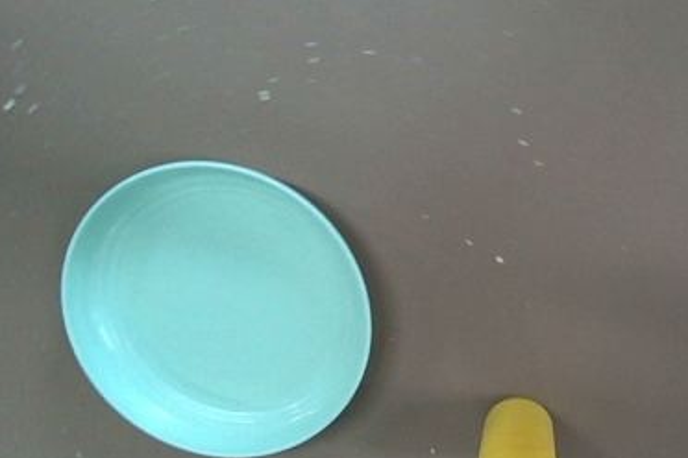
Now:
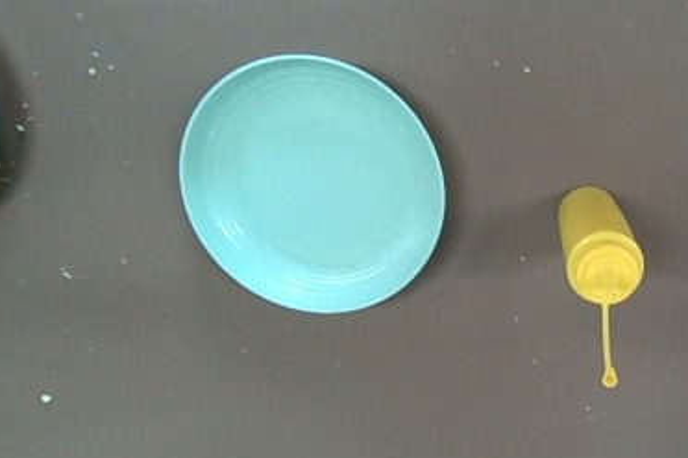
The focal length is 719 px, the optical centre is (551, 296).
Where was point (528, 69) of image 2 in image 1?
[500, 259]
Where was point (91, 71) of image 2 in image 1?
[8, 104]
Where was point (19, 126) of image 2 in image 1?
out of view
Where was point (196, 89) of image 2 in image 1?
[125, 163]
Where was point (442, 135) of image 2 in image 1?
[384, 298]
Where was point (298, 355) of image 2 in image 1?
out of view
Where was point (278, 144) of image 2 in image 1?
[197, 250]
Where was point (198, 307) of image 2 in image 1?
[44, 392]
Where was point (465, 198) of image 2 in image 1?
[389, 369]
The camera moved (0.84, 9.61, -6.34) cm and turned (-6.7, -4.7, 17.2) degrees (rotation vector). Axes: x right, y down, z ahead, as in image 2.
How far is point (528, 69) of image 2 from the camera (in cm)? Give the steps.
Match in image 1: (500, 259)
Lens distortion: small
Without the rotation = (500, 259) rotated by (6.7, 4.7, -17.2) degrees = (537, 183)
Disparity in y = 183 − 69 = 114 px
Pixels from centre = 183 − 296 = -113 px
Depth = (focal length × move down − pixels from centre × move ahead) / disparity = (719 × 9.61 − (-113) × (-6.34)) / 114 = (6909.59 − 716.42) / 114 = 6193.17 / 114 = 54.3 cm
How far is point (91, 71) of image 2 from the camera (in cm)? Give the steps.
Match in image 1: (8, 104)
Lens distortion: too large to triangulate
Depth by eye ≈ 53.0 cm
